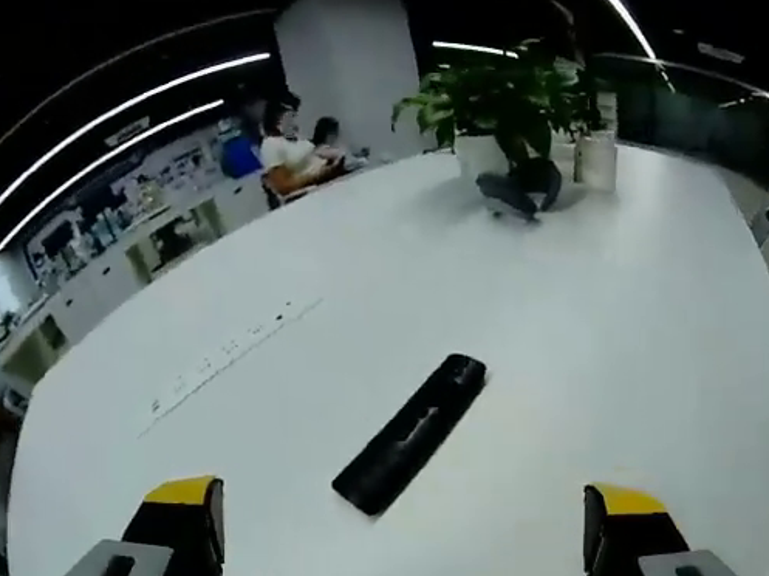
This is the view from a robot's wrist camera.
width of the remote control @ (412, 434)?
39 millimeters
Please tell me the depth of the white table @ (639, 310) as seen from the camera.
291 millimeters
